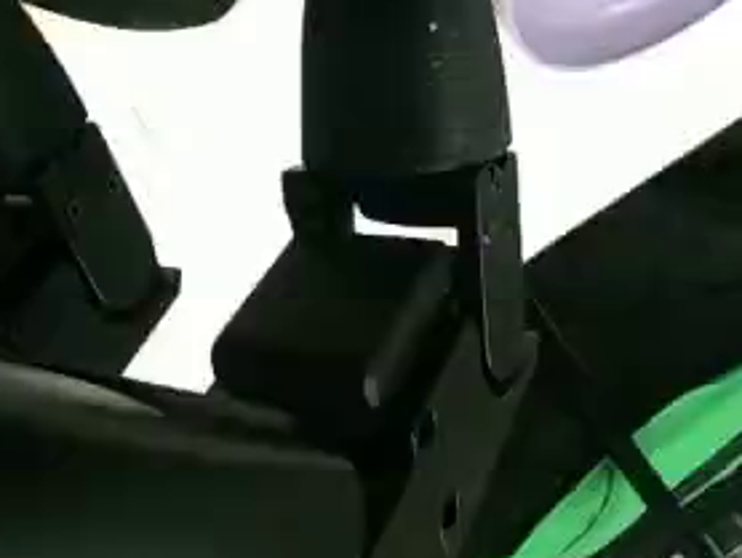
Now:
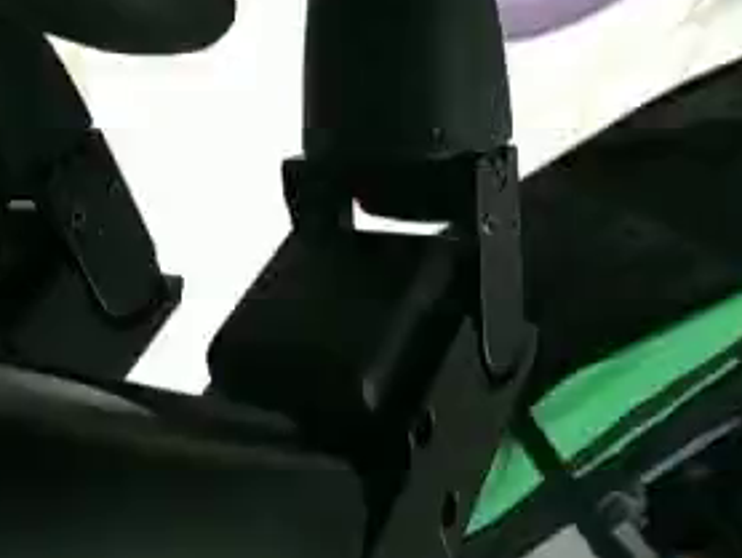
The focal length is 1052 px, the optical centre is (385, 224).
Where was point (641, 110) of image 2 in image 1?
out of view
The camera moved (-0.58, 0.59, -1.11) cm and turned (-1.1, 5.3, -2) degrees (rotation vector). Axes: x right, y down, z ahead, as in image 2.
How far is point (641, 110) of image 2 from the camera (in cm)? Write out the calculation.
Match in image 1: out of view, so can't triangulate
Estimated depth ≈ 102.8 cm
